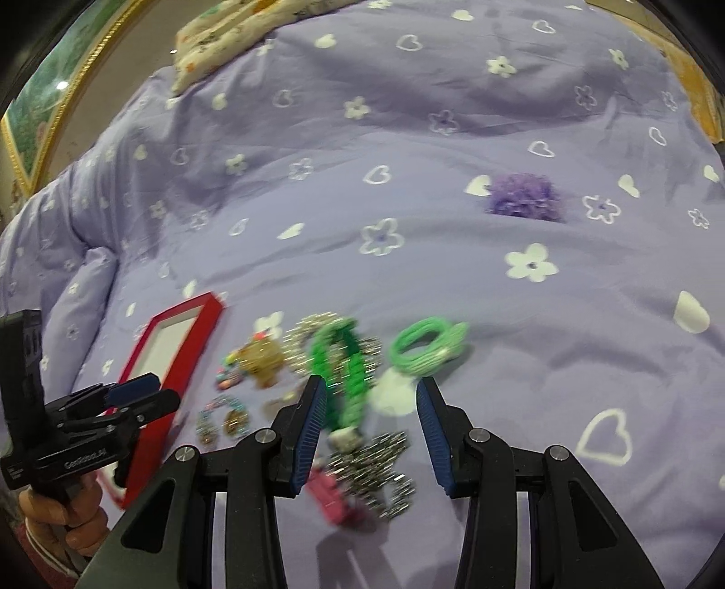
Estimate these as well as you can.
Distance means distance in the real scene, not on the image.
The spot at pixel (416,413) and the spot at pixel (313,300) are 15 centimeters apart.
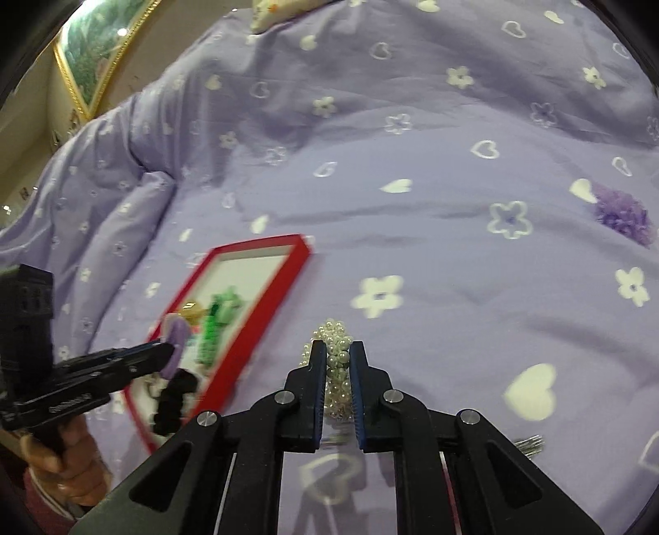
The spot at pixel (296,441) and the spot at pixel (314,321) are 16 centimeters apart.
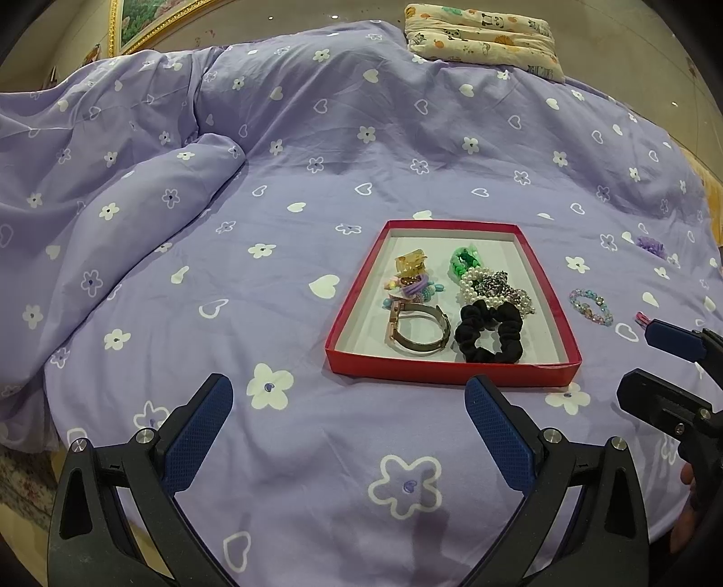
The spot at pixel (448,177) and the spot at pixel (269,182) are 41 centimeters apart.
